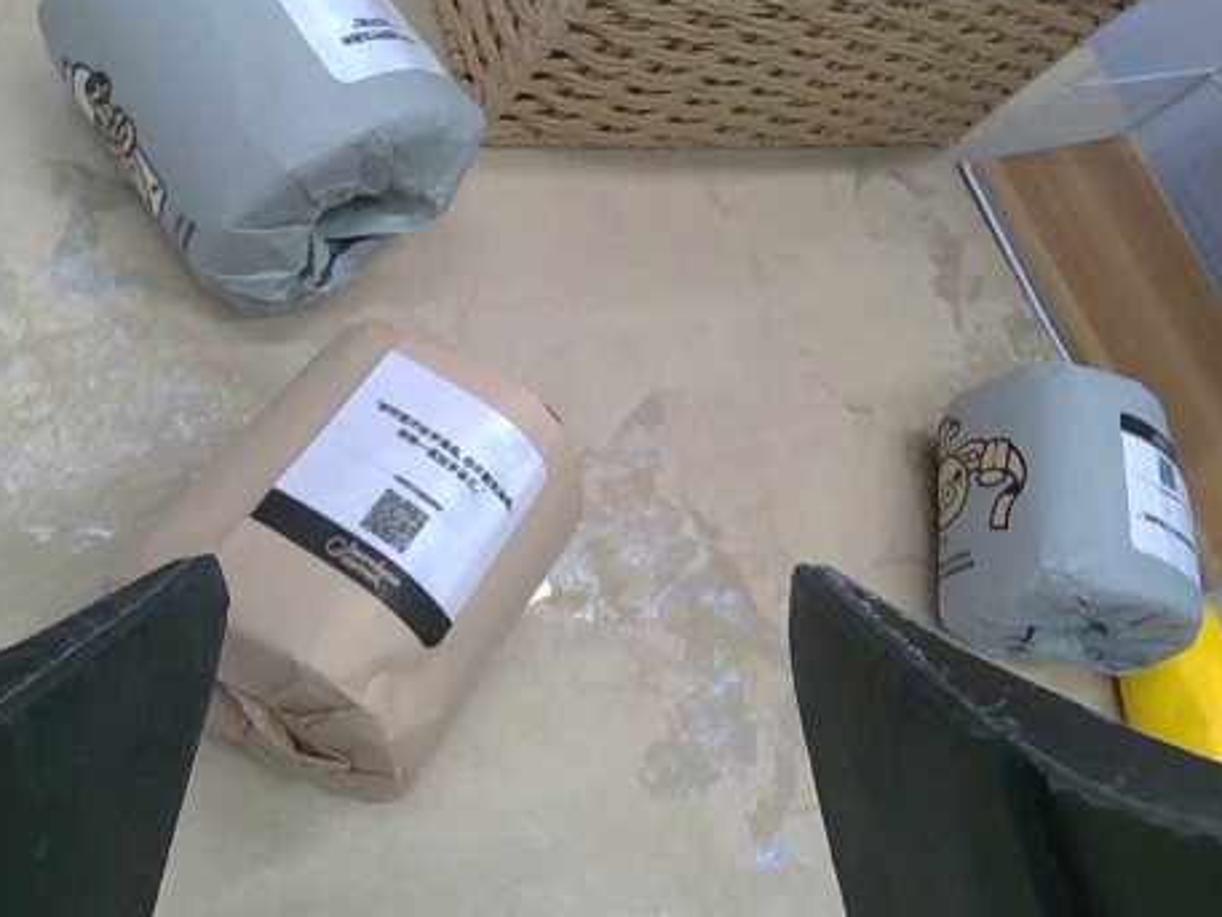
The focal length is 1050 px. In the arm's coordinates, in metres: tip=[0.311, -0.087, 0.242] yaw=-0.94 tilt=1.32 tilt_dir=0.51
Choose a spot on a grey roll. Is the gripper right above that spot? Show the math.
Grey roll: at (284, 121)
Spot straight below the gripper: (268, 741)
Error right in the image ≈ -0.023 m
Error up in the image ≈ 0.181 m
Image right, in the arm's axes = (cos(yaw), sin(yaw)) = (cos(-0.94), sin(-0.94)) = (0.590, -0.808)
Image up, in the arm's axes = (-sin(yaw), cos(yaw)) = (0.808, 0.590)
Move = error right × image right + error up × image up = -0.023 × (0.590, -0.808) + 0.181 × (0.808, 0.590) = (0.133, 0.125) m
Target = tip + move = (0.311, -0.087) + (0.133, 0.125) = (0.444, 0.038) m
Length of the move = √(0.133² + 0.125²) = 0.183 m
Lined up (within 0.02 m)? 0.183 ≥ 0.02, so no
